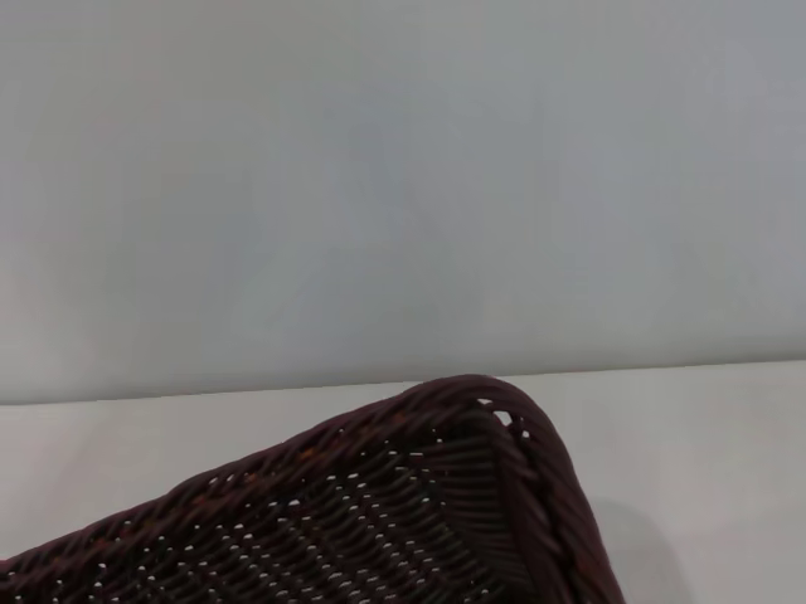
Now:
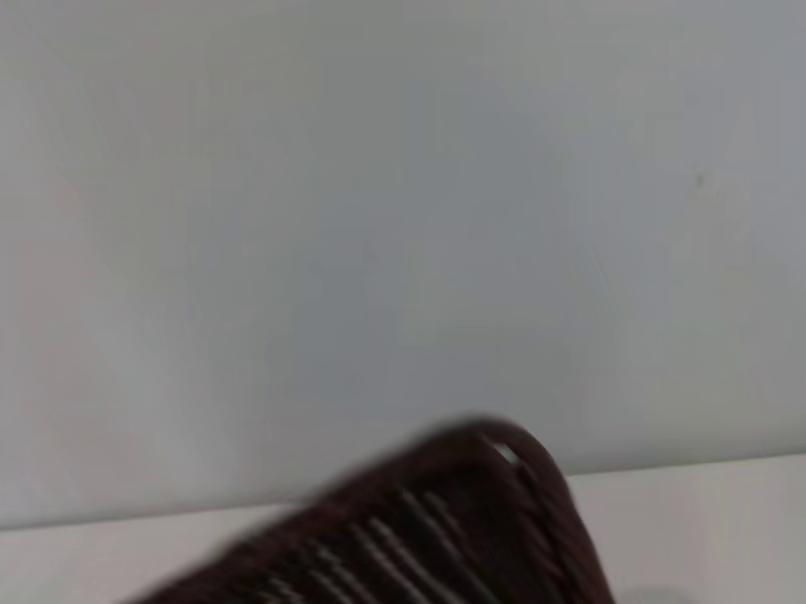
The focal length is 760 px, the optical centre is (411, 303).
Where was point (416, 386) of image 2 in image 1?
[270, 294]
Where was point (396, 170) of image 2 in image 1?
[237, 72]
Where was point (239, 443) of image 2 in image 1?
[89, 344]
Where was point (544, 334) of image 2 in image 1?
[398, 248]
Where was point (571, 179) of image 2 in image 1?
[422, 94]
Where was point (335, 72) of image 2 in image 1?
out of view
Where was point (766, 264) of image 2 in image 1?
[610, 190]
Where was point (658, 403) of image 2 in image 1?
[506, 316]
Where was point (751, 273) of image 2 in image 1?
[596, 197]
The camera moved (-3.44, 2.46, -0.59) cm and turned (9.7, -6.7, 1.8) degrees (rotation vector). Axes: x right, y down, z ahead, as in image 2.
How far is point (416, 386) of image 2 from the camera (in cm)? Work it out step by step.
In image 1: (270, 294)
Lens distortion: small
Corrected for the turn = (270, 294) rotated by (-9.7, 6.7, -1.8) degrees = (361, 426)
Parallax in x = 361 - 416 = -55 px
Pixels from centre = 361 - 411 = -50 px
Depth = (focal length · move right - pixels from centre · move ahead) / parallax = (760 · (-3.44) - (-50) · (-0.59)) / (-55) = (-2614.4 - 29.5) / (-55) = -2643.9 / (-55) = 48.1 cm
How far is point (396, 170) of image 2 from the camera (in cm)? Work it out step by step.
In image 1: (237, 72)
Lens distortion: small
Corrected for the turn = (237, 72) rotated by (-9.7, 6.7, -1.8) degrees = (328, 214)
Parallax in x = 328 - 396 = -68 px
Pixels from centre = 328 - 411 = -83 px
Depth = (focal length · move right - pixels from centre · move ahead) / parallax = (760 · (-3.44) - (-83) · (-0.59)) / (-68) = (-2614.4 - 48.97) / (-68) = -2663.37 / (-68) = 39.2 cm
